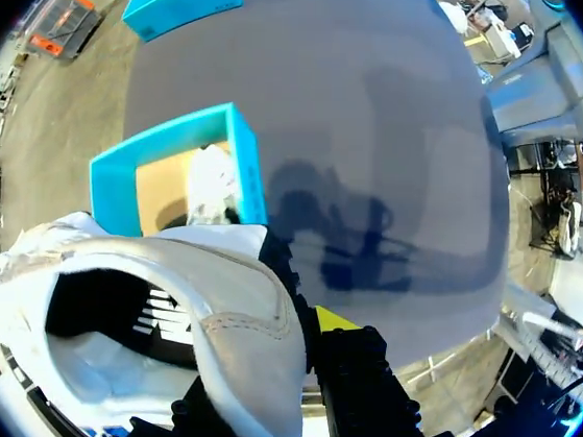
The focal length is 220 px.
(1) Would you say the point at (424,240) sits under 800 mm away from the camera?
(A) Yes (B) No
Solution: A
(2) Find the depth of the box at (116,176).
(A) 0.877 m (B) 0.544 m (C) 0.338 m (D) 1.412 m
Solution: C
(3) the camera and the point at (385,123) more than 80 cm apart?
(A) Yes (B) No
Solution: B
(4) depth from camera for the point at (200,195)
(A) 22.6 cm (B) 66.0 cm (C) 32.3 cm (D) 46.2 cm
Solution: C
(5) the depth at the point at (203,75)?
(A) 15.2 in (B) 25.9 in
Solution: A
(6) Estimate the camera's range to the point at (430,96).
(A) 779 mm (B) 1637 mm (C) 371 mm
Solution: C
